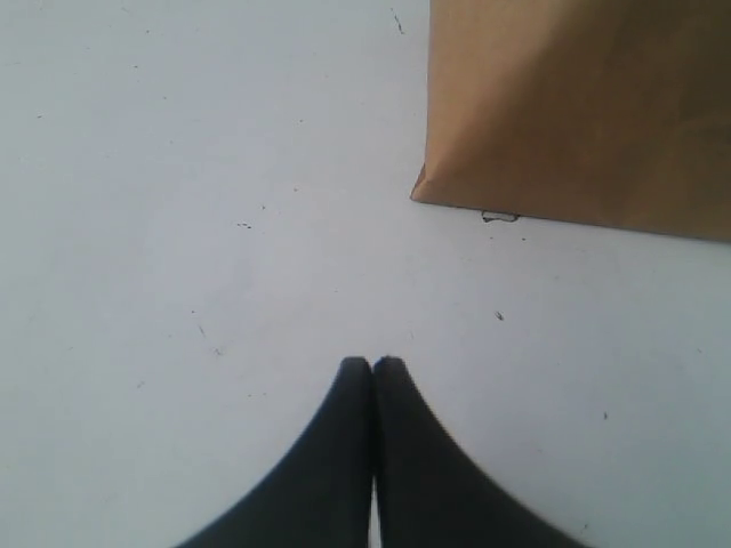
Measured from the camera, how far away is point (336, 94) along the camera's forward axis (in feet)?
1.279

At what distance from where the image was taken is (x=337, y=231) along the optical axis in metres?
0.304

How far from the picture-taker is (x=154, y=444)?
237mm

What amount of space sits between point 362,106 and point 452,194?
120mm

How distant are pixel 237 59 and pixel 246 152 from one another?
115 millimetres

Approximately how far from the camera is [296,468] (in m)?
0.076

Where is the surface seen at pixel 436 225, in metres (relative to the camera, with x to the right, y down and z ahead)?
(0.038, -0.013, 0.297)

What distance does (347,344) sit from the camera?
0.839 ft

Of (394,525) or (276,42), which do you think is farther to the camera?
(276,42)

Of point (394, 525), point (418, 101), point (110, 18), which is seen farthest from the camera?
point (110, 18)

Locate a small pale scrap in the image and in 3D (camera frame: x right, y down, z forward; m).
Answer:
(499,216), at (0.071, -0.017, 0.295)

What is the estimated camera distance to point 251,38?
0.453 m

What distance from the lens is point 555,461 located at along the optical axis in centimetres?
21.1

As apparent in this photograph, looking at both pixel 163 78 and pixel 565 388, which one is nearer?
pixel 565 388

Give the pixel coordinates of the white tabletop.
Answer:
[173, 171]

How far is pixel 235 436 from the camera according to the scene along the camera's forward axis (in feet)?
0.768

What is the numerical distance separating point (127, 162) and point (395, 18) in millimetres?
234

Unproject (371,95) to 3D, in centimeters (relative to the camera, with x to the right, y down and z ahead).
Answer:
(0.5, -10.5, 38.4)

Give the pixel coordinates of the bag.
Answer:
(571, 114)

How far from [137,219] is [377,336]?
0.544ft
